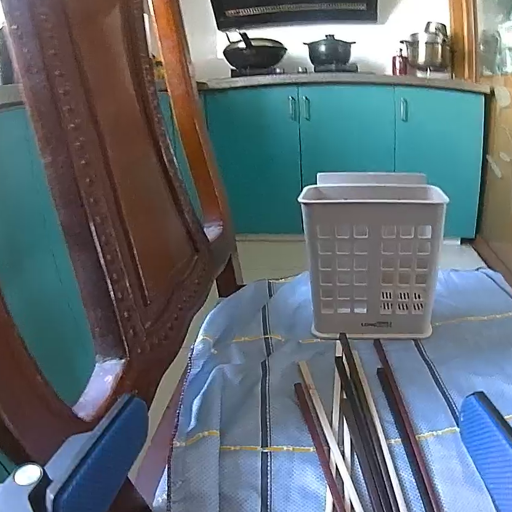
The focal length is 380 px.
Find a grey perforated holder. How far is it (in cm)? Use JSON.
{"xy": [372, 264], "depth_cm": 36.5}
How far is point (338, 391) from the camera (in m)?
0.334
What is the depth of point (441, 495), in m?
0.231
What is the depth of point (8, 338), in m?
0.138
